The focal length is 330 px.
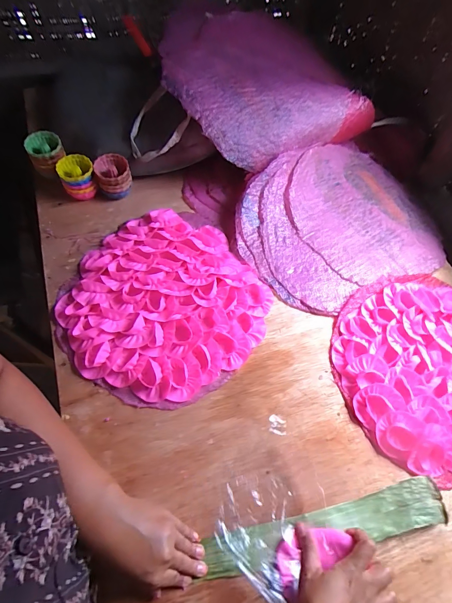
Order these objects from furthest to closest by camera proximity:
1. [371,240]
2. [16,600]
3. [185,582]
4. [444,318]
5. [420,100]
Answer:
[420,100] → [371,240] → [444,318] → [185,582] → [16,600]

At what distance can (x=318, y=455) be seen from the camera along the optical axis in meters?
0.486

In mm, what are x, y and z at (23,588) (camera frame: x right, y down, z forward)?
(-143, 202, 232)

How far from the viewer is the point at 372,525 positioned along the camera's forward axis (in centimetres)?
45.0

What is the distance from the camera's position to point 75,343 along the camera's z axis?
0.517 meters

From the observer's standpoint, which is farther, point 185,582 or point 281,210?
point 281,210

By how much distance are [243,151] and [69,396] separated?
0.514m

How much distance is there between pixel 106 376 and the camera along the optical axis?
49.6 centimetres

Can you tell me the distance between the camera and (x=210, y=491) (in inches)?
17.87

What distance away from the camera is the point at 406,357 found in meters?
0.540

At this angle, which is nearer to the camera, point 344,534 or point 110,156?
point 344,534

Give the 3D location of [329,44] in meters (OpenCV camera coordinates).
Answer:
(0.343, -0.851, 1.093)

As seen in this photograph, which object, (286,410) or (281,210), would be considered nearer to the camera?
(286,410)

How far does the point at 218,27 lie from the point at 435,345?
78.5cm

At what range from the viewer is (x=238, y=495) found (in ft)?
1.497

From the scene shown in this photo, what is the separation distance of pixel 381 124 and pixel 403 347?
0.535m

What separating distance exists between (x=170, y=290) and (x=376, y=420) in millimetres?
383

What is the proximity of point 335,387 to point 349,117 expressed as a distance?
1.794 ft

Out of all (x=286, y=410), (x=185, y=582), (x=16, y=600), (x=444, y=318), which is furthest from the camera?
(x=444, y=318)

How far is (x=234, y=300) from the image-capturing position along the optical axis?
1.824 ft

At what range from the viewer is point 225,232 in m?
0.639

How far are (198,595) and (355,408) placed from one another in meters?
0.321

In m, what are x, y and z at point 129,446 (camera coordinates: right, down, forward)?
(-0.137, 0.205, 0.466)
